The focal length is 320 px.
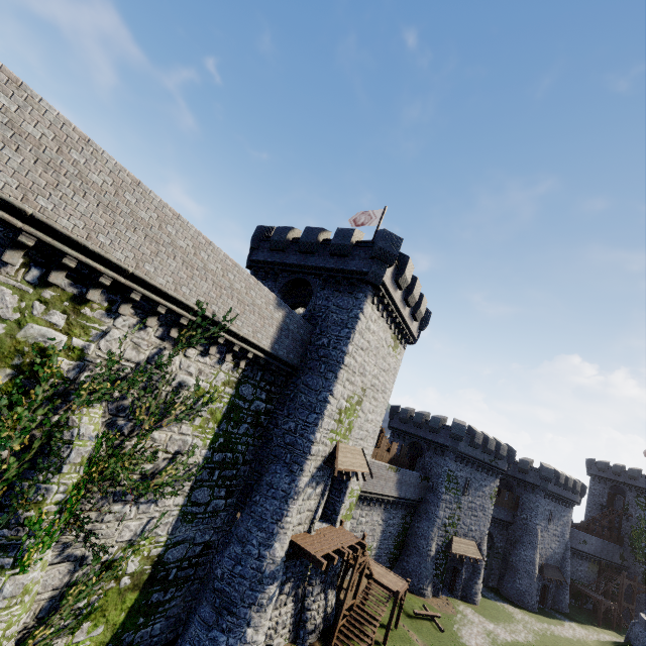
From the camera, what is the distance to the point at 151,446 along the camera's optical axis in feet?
38.5

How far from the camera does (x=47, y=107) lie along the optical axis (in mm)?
7801

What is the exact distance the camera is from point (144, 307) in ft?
36.5

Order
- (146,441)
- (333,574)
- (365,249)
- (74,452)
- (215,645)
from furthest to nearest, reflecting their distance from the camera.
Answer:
(333,574), (365,249), (215,645), (146,441), (74,452)

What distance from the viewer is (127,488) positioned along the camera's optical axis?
11430mm

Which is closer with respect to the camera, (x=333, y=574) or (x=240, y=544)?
(x=240, y=544)

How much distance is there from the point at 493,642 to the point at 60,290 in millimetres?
41119

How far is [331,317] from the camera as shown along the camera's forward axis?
749 inches

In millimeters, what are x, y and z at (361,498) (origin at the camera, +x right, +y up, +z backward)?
(3359, -15139, -27922)

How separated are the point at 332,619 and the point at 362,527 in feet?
27.6

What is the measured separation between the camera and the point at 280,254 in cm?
2248

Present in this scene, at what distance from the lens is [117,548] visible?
1189 centimetres

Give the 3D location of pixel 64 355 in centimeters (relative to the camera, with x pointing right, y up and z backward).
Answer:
(-755, -96, -942)

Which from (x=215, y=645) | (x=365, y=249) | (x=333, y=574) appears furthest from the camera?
(x=333, y=574)

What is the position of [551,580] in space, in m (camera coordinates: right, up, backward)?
(30.02, -33.86, -42.41)

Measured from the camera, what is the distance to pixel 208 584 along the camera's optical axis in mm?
15133

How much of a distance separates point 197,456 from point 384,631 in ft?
67.9

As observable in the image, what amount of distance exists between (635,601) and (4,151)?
8140 centimetres

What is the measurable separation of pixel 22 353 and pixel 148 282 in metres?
3.71

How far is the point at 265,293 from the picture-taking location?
15.2m

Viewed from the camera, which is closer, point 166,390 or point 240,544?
point 166,390

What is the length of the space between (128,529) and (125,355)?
6792 mm

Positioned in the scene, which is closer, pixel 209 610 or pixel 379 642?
pixel 209 610
